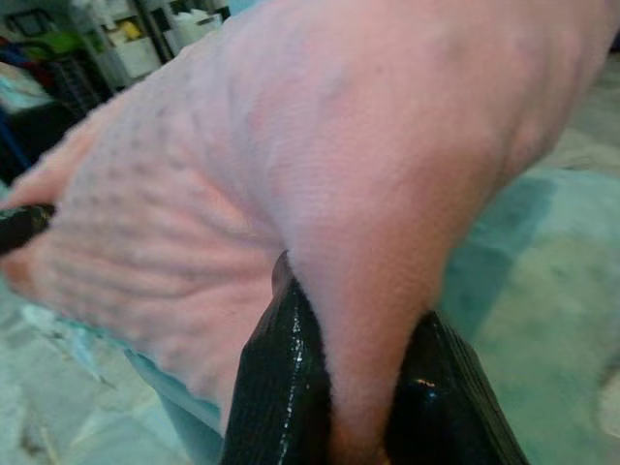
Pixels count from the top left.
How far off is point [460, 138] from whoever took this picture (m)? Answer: About 0.065m.
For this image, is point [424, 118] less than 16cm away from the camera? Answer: Yes.
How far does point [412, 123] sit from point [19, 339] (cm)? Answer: About 124.1cm.
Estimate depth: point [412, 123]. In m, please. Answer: About 0.064m.
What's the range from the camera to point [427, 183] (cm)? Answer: About 6.1cm.
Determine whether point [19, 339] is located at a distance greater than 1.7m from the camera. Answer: No.
